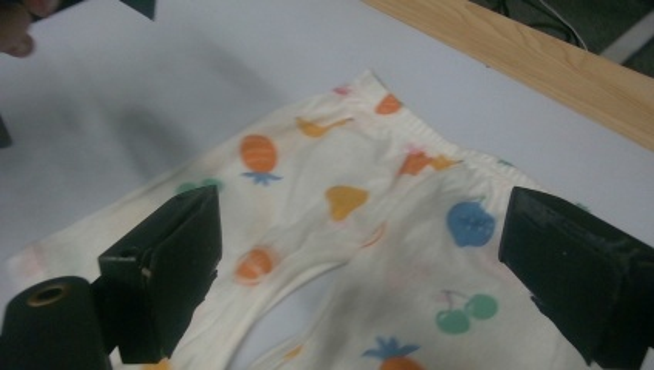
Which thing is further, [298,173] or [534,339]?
[298,173]

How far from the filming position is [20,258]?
0.216m

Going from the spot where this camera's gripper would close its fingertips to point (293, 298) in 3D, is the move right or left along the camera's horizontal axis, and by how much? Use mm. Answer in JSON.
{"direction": "left", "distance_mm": 26}

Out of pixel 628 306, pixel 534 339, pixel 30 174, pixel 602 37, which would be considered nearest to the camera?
pixel 628 306

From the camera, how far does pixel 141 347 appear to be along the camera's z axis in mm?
63

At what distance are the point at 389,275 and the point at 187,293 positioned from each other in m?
0.136

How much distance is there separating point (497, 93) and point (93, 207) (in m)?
0.305

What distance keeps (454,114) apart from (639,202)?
0.396ft

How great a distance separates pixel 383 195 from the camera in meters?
0.216

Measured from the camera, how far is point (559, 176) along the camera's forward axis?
211 millimetres

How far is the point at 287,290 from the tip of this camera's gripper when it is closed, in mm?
92

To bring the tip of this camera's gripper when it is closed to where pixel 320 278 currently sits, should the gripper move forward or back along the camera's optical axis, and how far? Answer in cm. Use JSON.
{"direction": "forward", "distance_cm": 7.3}

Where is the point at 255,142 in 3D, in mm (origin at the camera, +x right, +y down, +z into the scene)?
(-53, -31, 249)

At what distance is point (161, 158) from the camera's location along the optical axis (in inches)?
9.83

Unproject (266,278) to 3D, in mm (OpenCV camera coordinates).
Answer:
(-33, 52, 186)

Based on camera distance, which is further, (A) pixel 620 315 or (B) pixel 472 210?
(B) pixel 472 210

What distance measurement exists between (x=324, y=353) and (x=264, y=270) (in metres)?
0.054

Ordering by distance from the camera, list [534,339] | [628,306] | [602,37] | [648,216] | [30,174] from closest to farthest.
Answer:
[628,306] → [534,339] → [648,216] → [30,174] → [602,37]

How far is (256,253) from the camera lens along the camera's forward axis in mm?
195

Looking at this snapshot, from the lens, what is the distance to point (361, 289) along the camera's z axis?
0.600 ft

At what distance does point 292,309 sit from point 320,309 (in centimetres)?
1.5

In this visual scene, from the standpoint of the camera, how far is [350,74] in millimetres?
279

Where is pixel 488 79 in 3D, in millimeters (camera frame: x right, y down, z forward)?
(127, -83, 262)

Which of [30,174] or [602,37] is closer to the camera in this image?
[30,174]

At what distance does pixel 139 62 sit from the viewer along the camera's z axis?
315mm

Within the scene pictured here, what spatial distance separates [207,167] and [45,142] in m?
0.147

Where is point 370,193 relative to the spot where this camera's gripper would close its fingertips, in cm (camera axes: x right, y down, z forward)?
(2.0, -0.1, 10.5)
